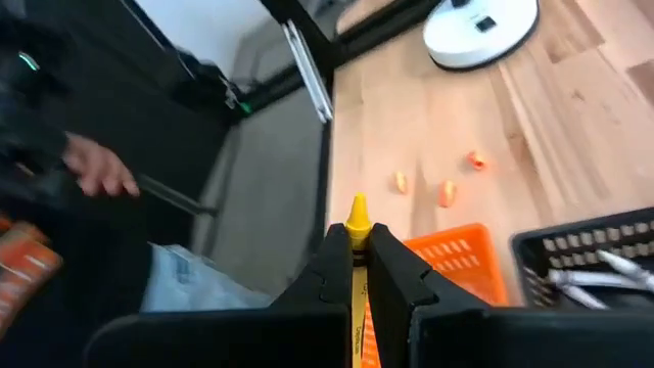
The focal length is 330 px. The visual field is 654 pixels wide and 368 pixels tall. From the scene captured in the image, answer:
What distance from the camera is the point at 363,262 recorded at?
90 millimetres

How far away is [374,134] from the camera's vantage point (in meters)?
0.429

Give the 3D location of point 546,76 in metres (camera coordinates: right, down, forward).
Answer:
(0.211, -0.106, 0.325)

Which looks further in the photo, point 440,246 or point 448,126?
point 448,126

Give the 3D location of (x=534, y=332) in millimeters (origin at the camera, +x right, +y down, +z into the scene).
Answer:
(21, 16, 34)

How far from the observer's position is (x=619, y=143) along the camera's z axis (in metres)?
0.260

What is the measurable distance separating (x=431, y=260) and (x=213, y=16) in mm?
3064

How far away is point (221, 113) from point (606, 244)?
0.622 metres

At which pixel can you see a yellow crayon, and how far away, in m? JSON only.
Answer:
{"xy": [357, 222], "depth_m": 0.099}

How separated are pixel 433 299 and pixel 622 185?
271mm

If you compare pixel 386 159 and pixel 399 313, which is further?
pixel 386 159

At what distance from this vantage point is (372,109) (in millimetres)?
454

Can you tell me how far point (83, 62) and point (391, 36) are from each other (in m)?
1.951

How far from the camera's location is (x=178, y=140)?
85.46 inches

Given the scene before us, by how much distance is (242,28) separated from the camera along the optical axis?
301.0 centimetres

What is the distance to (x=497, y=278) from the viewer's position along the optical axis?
214mm

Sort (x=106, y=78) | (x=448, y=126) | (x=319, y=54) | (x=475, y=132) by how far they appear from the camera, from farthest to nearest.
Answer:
1. (x=106, y=78)
2. (x=319, y=54)
3. (x=448, y=126)
4. (x=475, y=132)

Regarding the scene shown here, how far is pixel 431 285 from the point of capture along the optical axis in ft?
0.217
